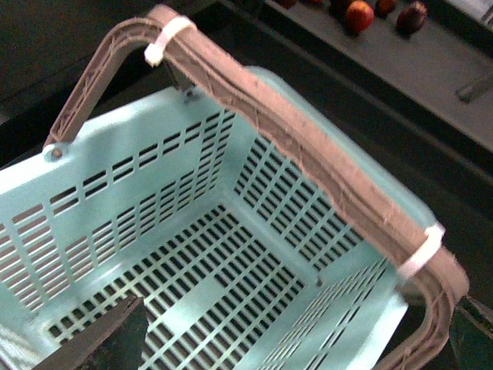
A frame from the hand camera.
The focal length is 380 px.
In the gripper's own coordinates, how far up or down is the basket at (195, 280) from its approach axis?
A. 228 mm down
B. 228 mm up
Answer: A
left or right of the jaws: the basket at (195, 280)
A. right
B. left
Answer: B
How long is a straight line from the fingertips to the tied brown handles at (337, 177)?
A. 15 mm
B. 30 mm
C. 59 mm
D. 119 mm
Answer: D
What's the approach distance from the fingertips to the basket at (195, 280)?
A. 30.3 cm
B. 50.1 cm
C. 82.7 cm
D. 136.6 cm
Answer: A
